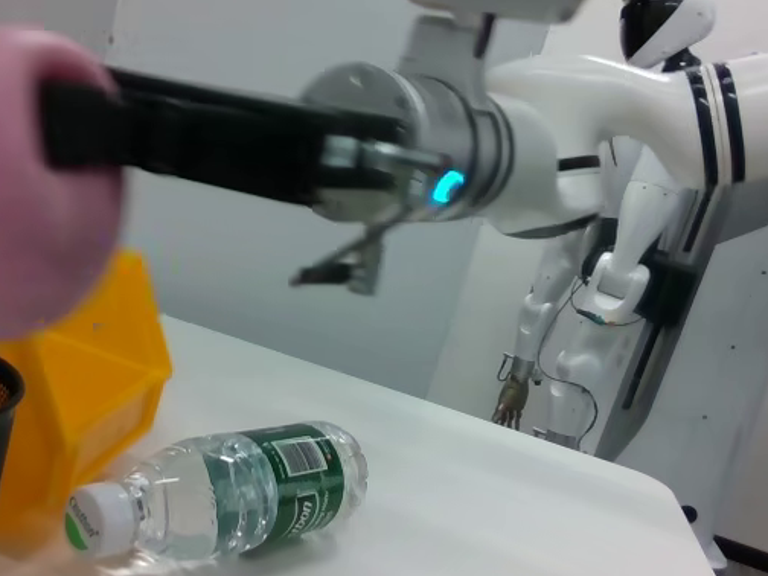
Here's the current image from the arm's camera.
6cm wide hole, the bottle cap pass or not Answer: Yes.
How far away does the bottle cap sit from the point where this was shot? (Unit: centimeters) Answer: 40.2cm.
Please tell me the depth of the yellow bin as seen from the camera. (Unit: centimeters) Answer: 53.2cm.
